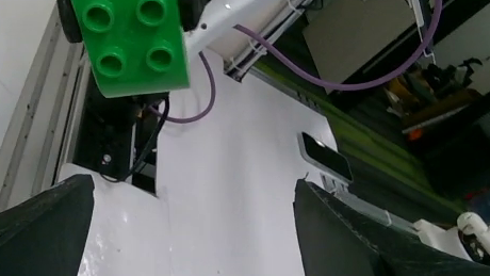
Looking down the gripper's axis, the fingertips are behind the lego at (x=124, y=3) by 1.1 inches.
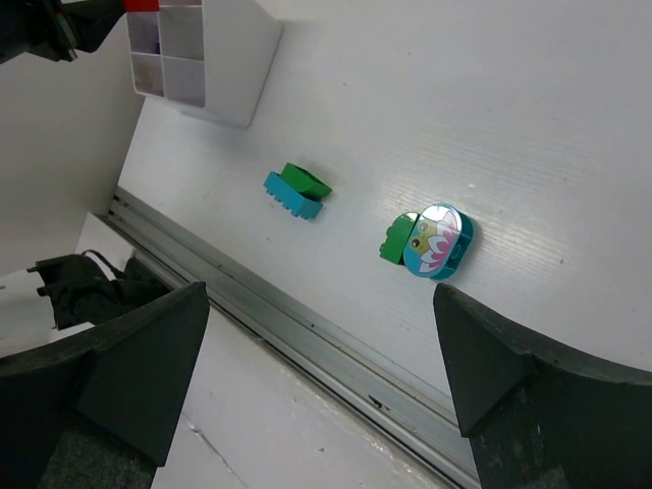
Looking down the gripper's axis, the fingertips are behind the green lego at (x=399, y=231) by 5.7 inches.
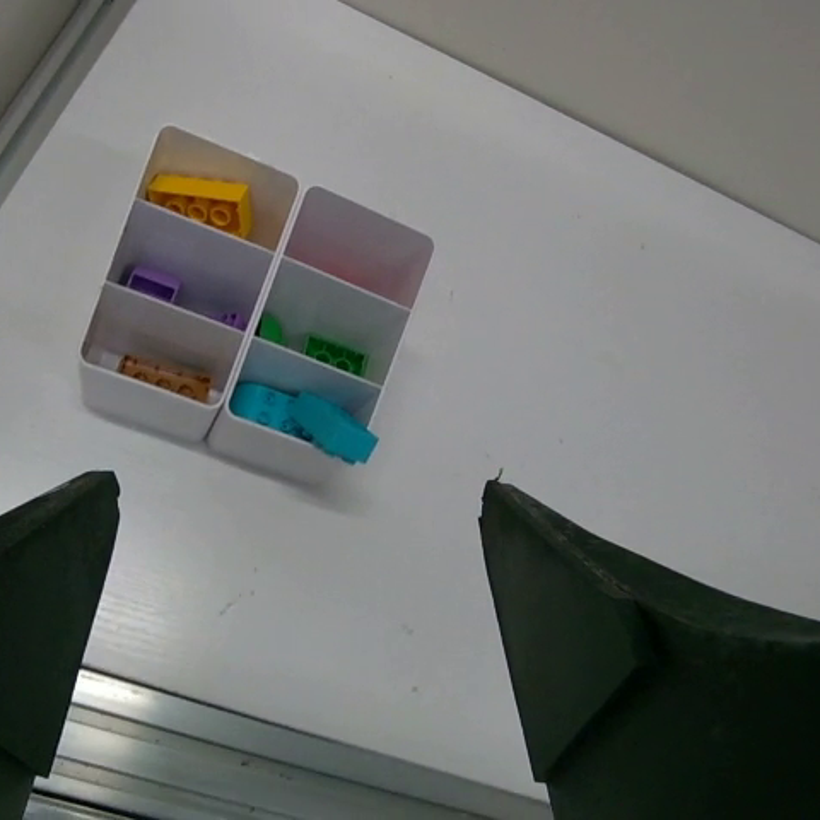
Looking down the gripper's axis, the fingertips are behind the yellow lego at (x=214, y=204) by 11.8 inches.
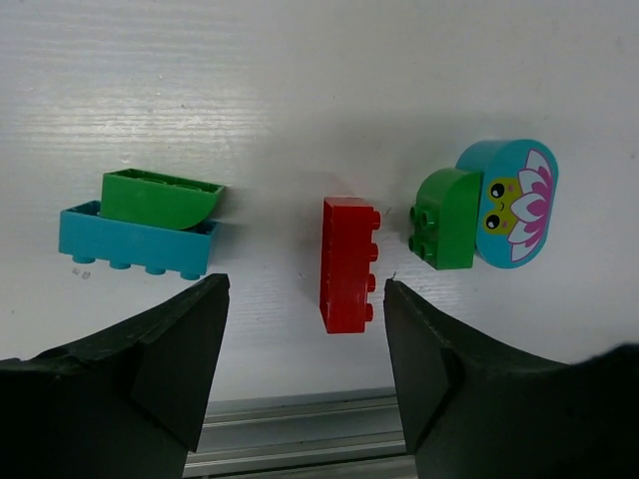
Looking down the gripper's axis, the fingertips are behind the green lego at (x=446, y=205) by 1.9 inches.
